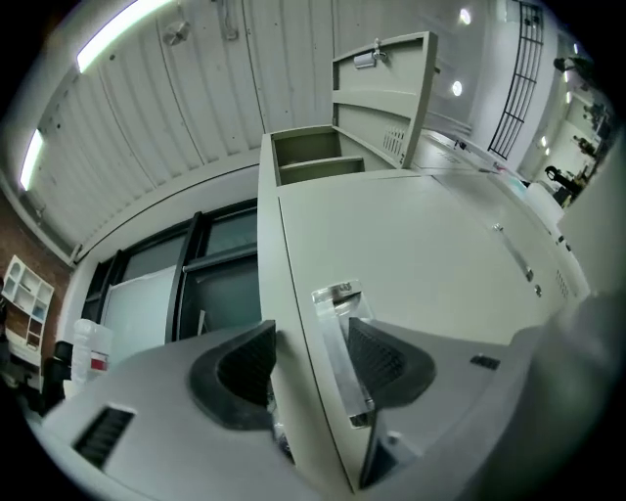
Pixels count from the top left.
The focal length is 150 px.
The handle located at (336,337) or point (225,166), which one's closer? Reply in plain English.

Of point (225,166) and the handle located at (336,337), the shallower in depth is the handle located at (336,337).

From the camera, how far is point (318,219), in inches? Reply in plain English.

The camera is separated from point (318,219) by 6.7 in.

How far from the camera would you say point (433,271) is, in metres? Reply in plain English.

Seen from the camera, point (433,271) lies at a depth of 0.121 m.

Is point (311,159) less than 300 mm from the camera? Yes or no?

no

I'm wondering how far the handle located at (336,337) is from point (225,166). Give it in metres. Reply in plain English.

Measured in 3D, the distance from point (225,166) to the handle located at (336,337) is 1.680 m.

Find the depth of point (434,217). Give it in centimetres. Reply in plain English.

Seen from the camera, point (434,217) lies at a depth of 16.1 cm.

